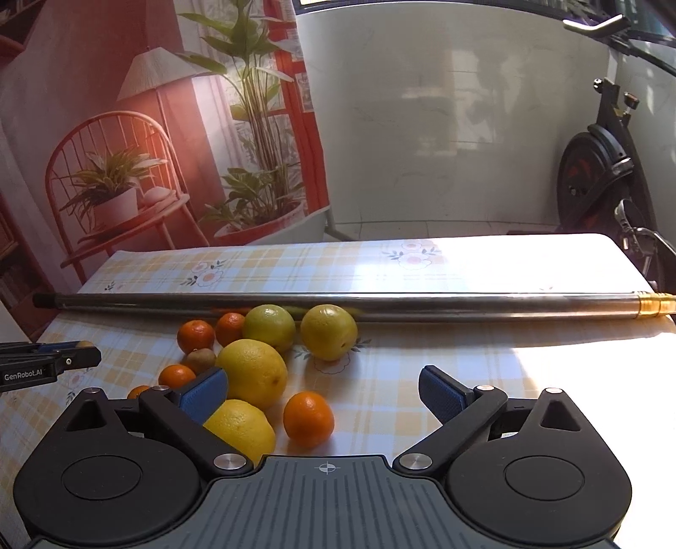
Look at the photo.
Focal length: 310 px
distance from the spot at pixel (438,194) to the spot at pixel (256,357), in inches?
Around 50.0 inches.

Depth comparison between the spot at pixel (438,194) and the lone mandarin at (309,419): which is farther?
The spot at pixel (438,194) is further.

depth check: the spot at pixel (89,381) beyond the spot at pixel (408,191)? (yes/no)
No

